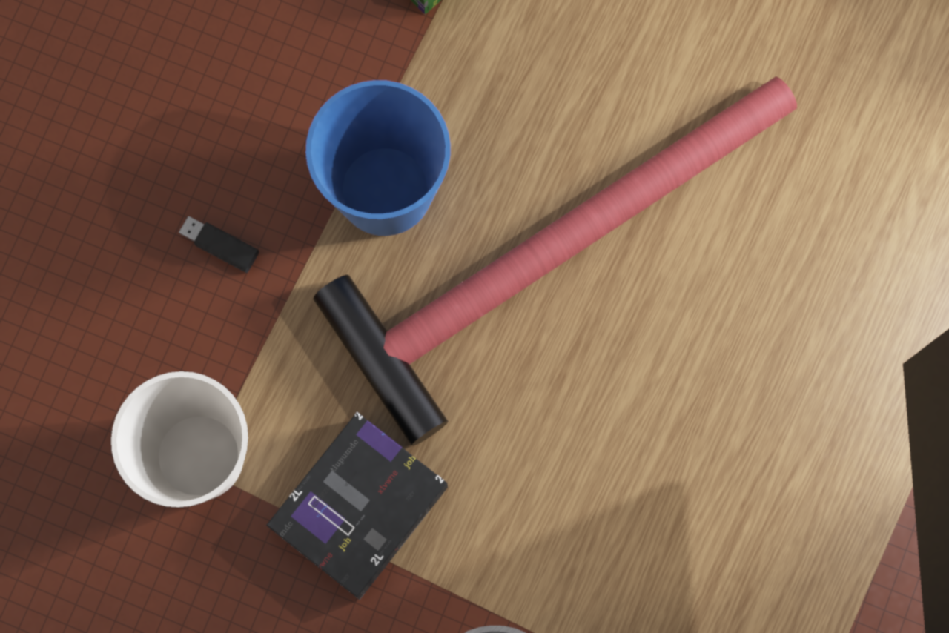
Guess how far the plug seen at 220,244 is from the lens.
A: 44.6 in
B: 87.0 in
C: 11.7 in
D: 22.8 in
A: 44.6 in
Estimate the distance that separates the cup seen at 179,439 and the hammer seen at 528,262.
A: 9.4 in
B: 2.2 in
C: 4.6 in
A: 9.4 in
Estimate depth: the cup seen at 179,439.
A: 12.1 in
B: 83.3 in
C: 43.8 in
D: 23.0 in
C: 43.8 in
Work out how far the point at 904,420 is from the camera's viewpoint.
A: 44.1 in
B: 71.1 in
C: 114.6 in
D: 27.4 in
A: 44.1 in
